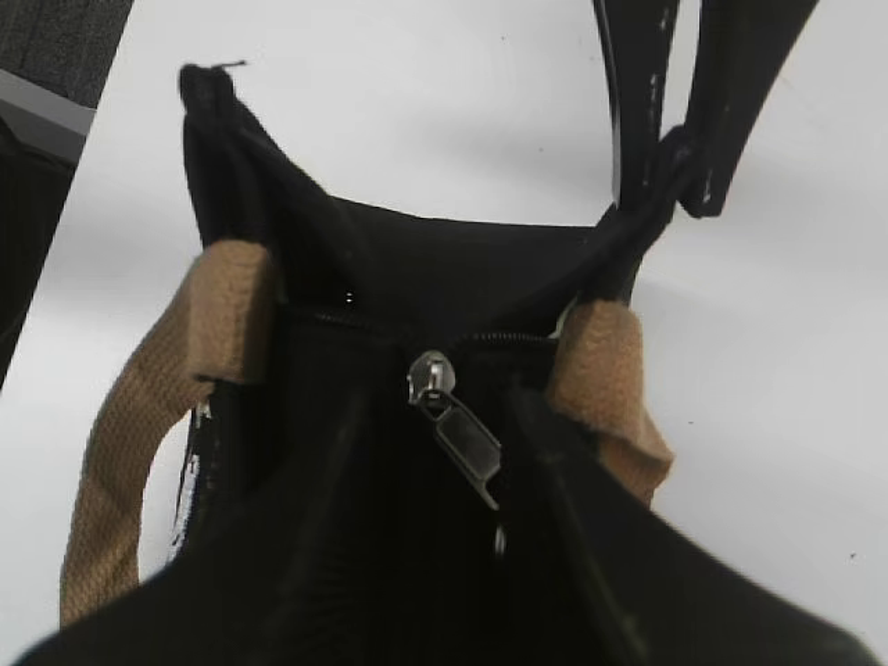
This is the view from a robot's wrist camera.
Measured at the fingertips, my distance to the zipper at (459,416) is 0.7 cm.
